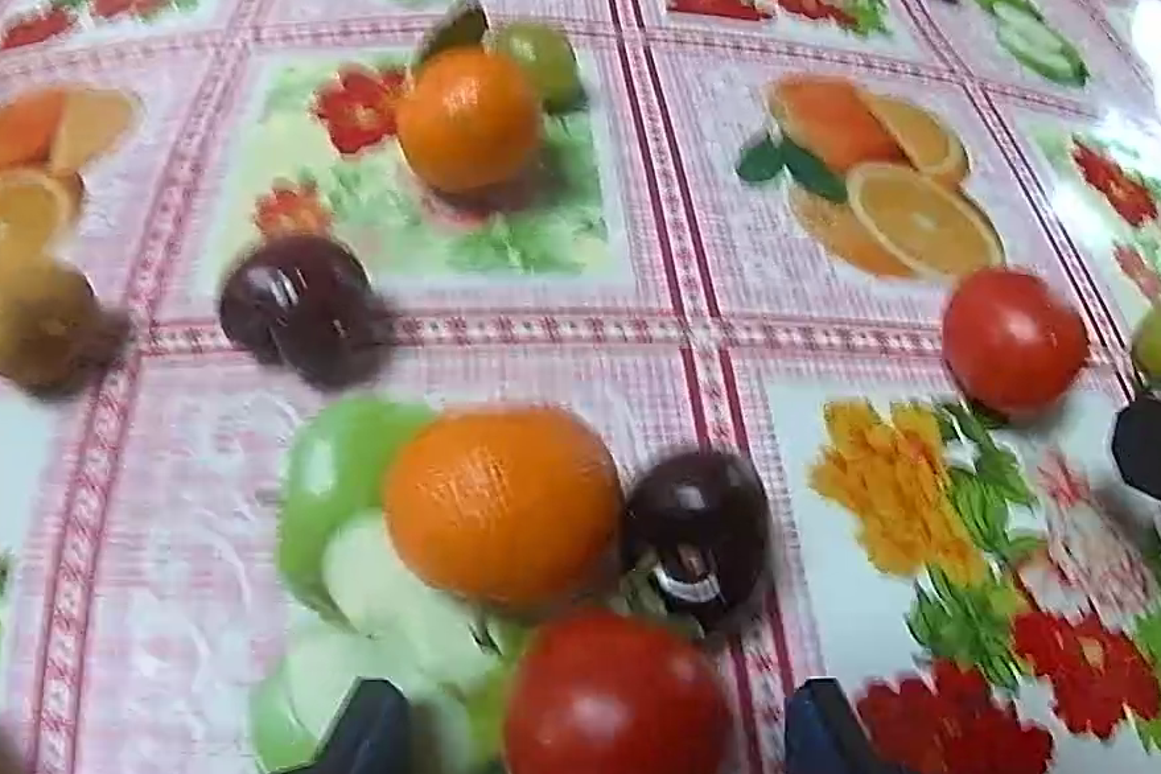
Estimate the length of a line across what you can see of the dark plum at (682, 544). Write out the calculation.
Physical size ≈ 2.3 cm
Endpoints: (620, 544), (769, 544)
Size in pixels = 769 − 620 = 149 px
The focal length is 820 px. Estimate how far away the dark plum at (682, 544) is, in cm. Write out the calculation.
Depth = focal length × physical size ÷ size in pixels = 820 × 2.3 ÷ 149 = 12.7 cm
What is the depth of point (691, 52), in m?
0.225
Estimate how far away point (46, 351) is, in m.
0.134
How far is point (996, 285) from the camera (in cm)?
15.7
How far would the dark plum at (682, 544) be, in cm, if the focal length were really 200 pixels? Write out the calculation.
Depth = focal length × physical size ÷ size in pixels = 200 × 2.3 ÷ 149 = 3.1 cm
